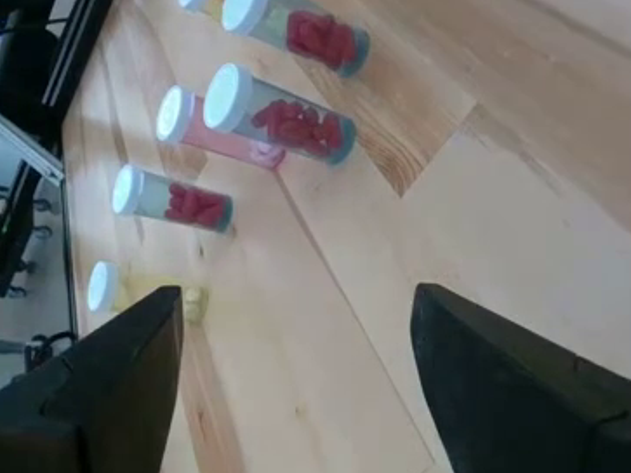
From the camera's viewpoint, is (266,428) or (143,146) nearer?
(266,428)

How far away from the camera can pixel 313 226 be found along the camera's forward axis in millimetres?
256

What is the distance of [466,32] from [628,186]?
0.276 ft

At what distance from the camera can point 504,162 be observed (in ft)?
0.611

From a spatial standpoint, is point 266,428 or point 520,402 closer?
point 520,402

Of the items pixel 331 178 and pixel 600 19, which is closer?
pixel 600 19

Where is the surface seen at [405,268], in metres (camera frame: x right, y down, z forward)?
(0.032, 0.011, 0.209)

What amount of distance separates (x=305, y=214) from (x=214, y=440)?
4.86 inches

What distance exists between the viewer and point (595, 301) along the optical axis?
0.515 feet

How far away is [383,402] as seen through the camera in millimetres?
205

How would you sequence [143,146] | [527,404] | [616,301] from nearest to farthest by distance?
[527,404] → [616,301] → [143,146]

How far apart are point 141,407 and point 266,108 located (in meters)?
0.162

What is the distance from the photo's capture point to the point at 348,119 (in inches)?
9.85

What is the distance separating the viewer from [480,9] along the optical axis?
0.675 feet

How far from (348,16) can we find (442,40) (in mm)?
66

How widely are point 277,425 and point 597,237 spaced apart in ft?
0.494

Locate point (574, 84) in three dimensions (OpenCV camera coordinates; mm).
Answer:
(75, -45, 173)

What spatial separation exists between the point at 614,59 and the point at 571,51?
0.014 meters

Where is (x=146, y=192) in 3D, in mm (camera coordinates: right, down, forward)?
(-88, -23, 281)

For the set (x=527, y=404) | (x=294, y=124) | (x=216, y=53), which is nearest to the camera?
(x=527, y=404)

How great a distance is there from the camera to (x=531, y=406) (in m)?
0.072

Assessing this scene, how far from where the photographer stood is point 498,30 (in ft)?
0.649

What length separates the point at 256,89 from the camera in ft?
0.705
